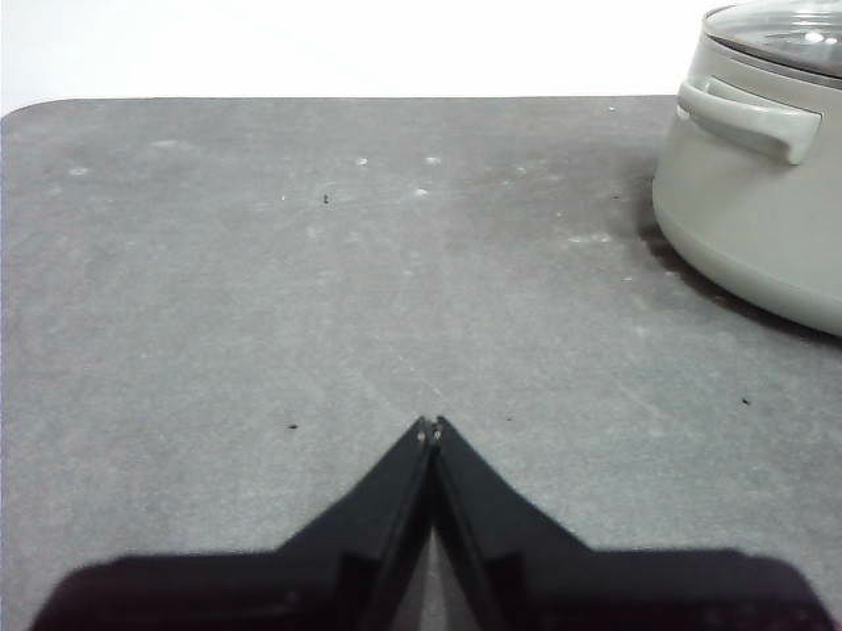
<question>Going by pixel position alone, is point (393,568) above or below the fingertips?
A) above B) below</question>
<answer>B)</answer>
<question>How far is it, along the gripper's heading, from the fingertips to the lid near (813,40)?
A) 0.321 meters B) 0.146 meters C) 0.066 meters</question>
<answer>A)</answer>
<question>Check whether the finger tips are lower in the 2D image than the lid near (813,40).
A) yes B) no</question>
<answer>A)</answer>
